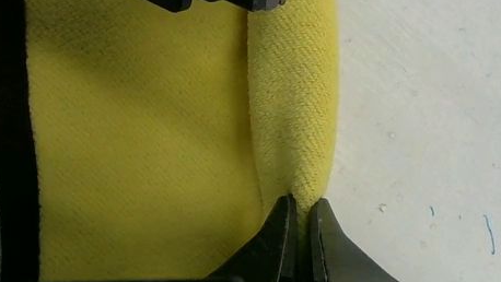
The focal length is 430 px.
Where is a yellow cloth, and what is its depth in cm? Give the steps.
Location: (176, 122)
Edges: (31, 110), (336, 110)
Apparent size = 336 - 31 = 305 px
Physical size ≈ 10.8 cm
Distance = focal length · physical size / apparent size = 430 · 10.8 / 305 = 15.2 cm
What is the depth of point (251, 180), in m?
0.173
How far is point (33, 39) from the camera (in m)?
0.150
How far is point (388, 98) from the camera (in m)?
0.211
